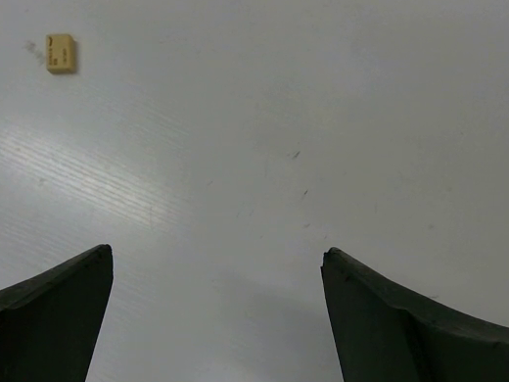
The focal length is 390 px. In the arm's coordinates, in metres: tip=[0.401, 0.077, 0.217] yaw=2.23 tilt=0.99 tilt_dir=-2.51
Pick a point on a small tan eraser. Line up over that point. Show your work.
Small tan eraser: pixel (60, 44)
Going straight down, the gripper lands at: (219, 252)
Offset right in the picture ≈ -0.145 m
Offset up in the picture ≈ 0.187 m
Picture right, in the arm's axes = (cos(yaw), sin(yaw)) = (cos(2.23), sin(2.23)) = (-0.612, 0.790)
Picture up, in the arm's axes = (-sin(yaw), cos(yaw)) = (-0.790, -0.612)
Move = offset right × picture right + offset up × picture up = -0.145 × (-0.612, 0.790) + 0.187 × (-0.790, -0.612) = (-0.059, -0.229) m
New position = tip + move = (0.401, 0.077) + (-0.059, -0.229) = (0.342, -0.152) m
Length of the move = √((-0.059)² + (-0.229)²) = 0.236 m
Lined up before the move (within 0.02 m)? 0.236 ≥ 0.02, so no
